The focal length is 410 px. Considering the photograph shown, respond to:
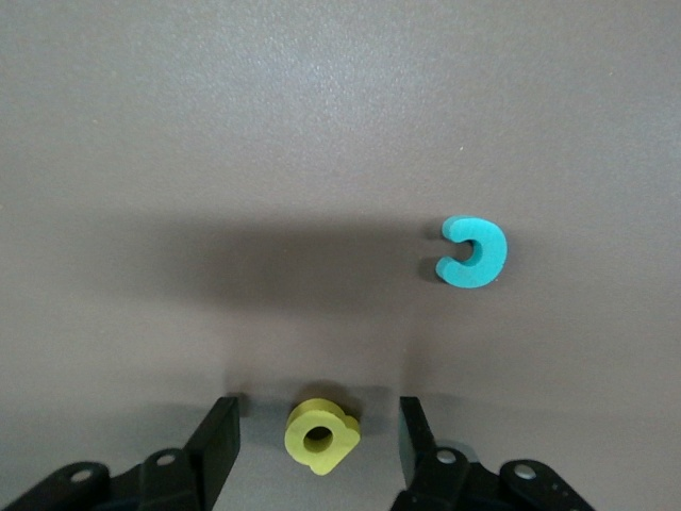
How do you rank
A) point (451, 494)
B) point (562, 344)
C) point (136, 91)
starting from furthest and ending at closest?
point (562, 344), point (136, 91), point (451, 494)

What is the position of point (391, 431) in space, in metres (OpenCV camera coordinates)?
(0.019, 0.068, 0.163)

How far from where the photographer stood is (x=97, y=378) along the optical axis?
0.151m

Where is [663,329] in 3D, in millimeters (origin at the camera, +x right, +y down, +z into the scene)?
(124, 27, 158)

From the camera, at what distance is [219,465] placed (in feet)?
0.441

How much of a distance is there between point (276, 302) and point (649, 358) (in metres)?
0.147

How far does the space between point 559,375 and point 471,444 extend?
0.044 meters

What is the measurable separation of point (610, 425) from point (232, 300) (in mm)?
159

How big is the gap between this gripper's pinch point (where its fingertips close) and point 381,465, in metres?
0.033

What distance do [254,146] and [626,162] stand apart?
5.03 inches

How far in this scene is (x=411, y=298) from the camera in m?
0.150

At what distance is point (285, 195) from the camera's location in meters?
0.139

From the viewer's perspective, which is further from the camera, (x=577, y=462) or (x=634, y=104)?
(x=577, y=462)

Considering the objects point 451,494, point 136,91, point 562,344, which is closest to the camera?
point 451,494

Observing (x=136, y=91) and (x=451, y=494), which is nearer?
(x=451, y=494)

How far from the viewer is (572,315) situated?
0.509 ft

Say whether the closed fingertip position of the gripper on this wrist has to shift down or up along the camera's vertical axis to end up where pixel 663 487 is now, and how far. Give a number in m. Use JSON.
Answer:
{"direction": "down", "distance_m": 0.035}

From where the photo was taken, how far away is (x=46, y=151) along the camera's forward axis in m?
0.132

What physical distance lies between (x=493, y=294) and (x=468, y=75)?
7.6 centimetres

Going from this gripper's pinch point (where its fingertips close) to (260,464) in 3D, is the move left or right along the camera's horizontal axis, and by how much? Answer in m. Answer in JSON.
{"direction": "left", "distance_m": 0.023}

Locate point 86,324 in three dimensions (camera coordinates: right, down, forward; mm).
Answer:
(-92, 23, 146)

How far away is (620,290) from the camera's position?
15.4 centimetres

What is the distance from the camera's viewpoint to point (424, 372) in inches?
6.19

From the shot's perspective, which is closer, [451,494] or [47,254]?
[451,494]

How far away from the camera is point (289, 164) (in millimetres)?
137

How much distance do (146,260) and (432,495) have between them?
11.4 cm

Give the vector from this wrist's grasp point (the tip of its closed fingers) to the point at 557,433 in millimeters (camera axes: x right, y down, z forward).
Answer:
(97, 9, 3)
